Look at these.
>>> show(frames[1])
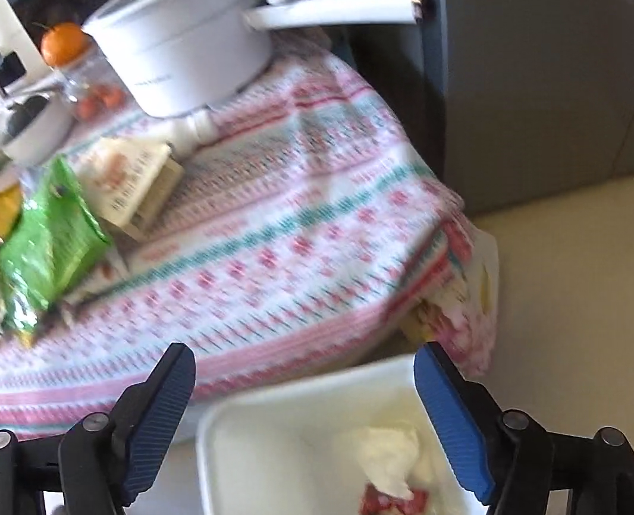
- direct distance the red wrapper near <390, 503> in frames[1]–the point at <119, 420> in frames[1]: 0.398m
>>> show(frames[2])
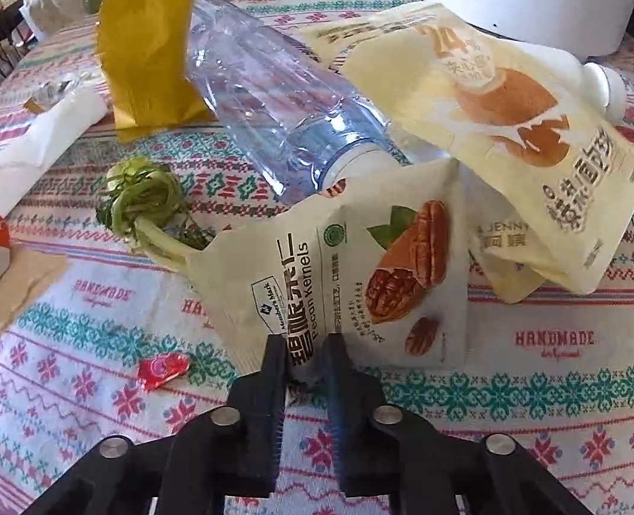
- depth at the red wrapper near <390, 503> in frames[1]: 0.353m
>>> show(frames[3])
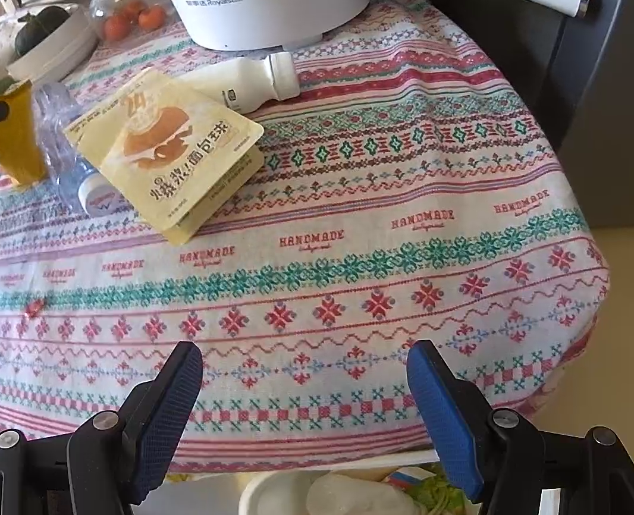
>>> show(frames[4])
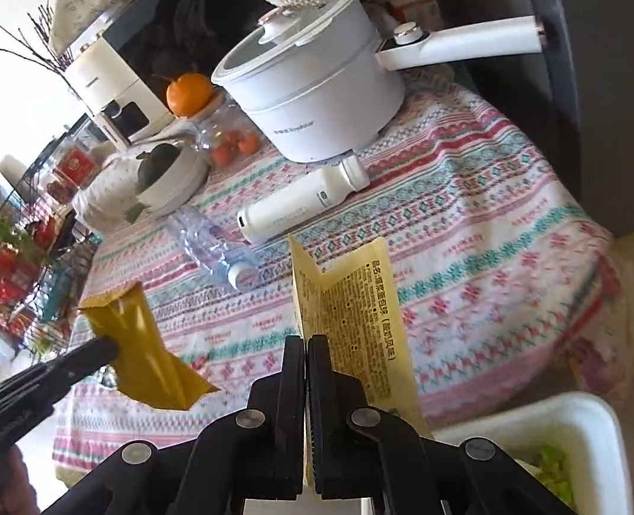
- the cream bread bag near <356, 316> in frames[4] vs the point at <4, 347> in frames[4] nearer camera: the cream bread bag near <356, 316> in frames[4]
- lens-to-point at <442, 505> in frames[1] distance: 0.338m
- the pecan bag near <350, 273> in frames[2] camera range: 0.118m
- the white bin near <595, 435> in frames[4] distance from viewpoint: 0.218m
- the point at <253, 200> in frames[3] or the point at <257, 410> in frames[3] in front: the point at <257, 410> in frames[3]
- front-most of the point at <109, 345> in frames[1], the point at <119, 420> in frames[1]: the point at <119, 420> in frames[1]
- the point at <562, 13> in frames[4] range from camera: 0.235m
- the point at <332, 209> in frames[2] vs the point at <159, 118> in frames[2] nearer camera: the point at <332, 209> in frames[2]
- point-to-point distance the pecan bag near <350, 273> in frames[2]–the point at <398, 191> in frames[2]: 0.031m
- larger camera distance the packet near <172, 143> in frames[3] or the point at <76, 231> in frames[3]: the point at <76, 231> in frames[3]
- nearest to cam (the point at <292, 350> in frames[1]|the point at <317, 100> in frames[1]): the point at <292, 350> in frames[1]
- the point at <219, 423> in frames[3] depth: 0.187m
